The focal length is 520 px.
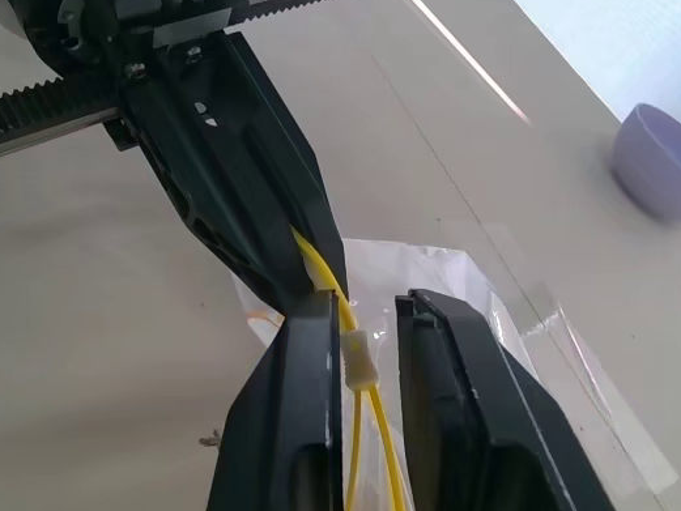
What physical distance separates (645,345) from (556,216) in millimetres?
111

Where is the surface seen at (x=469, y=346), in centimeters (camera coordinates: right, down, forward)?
(1.8, 1.3, 7.2)

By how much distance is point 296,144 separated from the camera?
125 millimetres

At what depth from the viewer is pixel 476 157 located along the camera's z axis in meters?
0.39

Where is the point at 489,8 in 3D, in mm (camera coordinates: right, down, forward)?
(189, -314, 661)

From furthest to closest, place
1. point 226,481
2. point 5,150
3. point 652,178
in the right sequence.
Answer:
1. point 652,178
2. point 5,150
3. point 226,481

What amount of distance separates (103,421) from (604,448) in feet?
0.79

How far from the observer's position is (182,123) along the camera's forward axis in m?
0.12

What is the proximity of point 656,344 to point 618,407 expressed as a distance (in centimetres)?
9.3

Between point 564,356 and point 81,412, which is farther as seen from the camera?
point 564,356

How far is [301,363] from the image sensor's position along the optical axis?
7.0cm

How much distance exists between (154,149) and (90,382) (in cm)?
8.6

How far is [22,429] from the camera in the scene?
14.2 centimetres

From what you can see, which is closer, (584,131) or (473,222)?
(473,222)

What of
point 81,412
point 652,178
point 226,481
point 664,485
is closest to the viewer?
point 226,481

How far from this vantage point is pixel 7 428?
0.462 ft

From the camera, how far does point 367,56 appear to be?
1.319ft

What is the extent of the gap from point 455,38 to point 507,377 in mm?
520

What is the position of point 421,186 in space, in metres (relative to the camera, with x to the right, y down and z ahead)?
(0.051, -0.043, 0.329)

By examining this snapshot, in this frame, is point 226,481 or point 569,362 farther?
point 569,362

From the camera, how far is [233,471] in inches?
2.35

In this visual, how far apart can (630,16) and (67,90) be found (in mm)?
904

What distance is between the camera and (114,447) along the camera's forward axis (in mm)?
152
